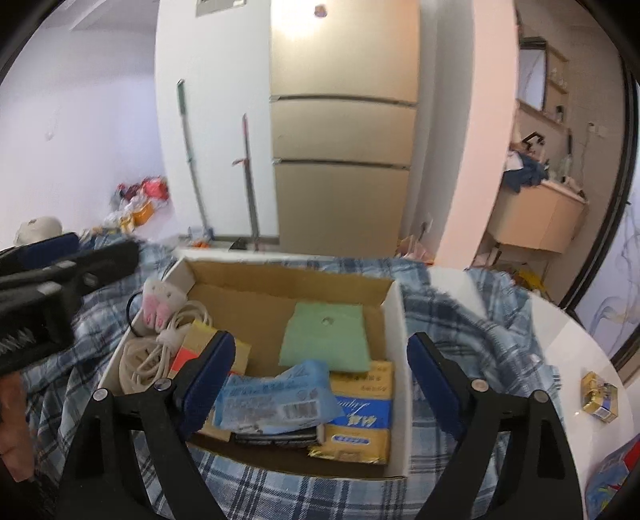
the light blue packet @ (276, 393) vs the yellow-blue tissue pack @ (360, 416), which is further away
the yellow-blue tissue pack

the point at (464, 280) vs the white-and-pink plush bunny @ (159, 306), which is further away
the point at (464, 280)

the open cardboard box @ (394, 320) vs the point at (111, 275), which is further away
the open cardboard box @ (394, 320)

